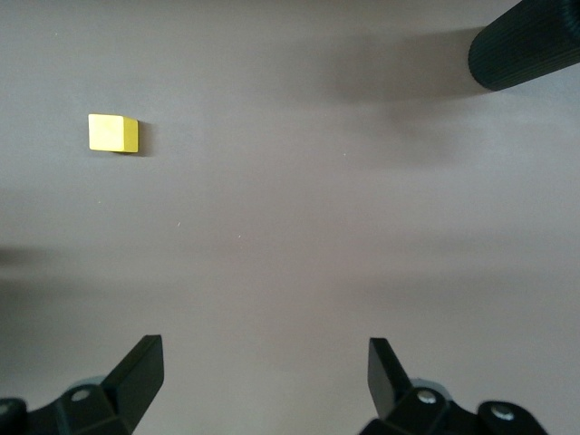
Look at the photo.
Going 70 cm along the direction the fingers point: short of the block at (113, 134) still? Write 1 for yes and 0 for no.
0
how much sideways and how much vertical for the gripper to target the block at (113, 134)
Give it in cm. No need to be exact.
left by 23 cm, up by 14 cm
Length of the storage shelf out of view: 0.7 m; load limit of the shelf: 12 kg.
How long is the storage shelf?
The storage shelf is 0.7 m long.
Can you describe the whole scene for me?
A plain grey surface fills most of the view, with a small yellow block on the left. A dark, ribbed, cylinder-like object comes in at the top right corner and casts a soft shadow. Two black gripper fingers reach in from the bottom edge.
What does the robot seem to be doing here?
Possibly getting ready to pick something up
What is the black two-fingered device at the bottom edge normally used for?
Gripping and holding objects
